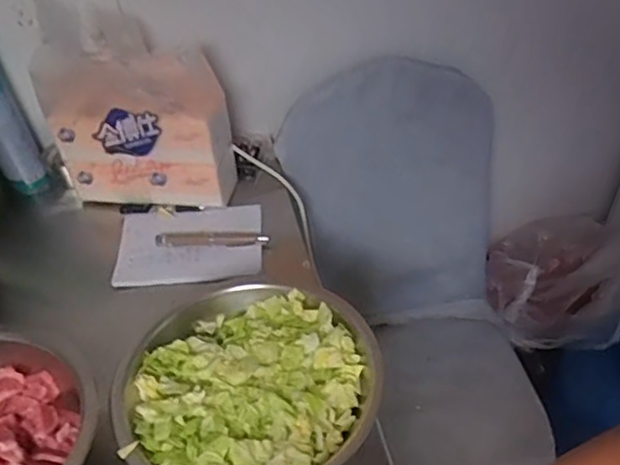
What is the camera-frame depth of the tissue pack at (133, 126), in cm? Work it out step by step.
Opposite edges: (47, 125), (230, 125)
Physical span across the view: about 27.5 cm
Apparent span = 230 - 47 = 183 px
Focal length: about 620 px
Depth = focal length * physical span / apparent span = 620 * 27.5 / 183 = 93.2 cm
